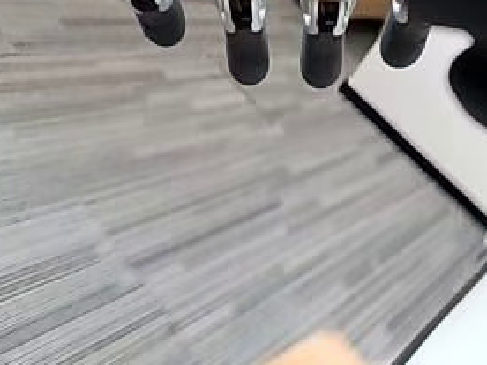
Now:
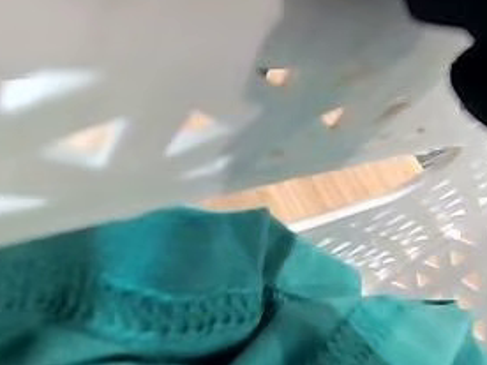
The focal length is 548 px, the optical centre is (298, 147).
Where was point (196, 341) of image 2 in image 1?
out of view
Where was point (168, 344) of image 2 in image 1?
out of view
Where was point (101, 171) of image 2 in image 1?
out of view
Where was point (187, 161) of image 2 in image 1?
out of view
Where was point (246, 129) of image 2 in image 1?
out of view
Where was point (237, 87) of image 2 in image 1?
out of view
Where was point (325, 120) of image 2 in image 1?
out of view
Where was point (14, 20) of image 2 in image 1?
out of view
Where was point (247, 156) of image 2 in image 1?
out of view
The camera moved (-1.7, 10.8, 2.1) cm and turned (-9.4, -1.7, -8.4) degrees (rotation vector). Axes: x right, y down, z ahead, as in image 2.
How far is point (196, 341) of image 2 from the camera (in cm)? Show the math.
Match in image 1: out of view, so can't triangulate
Estimated depth ≈ 11.6 cm
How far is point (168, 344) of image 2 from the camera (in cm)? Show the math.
Match in image 1: out of view, so can't triangulate
Estimated depth ≈ 11.3 cm
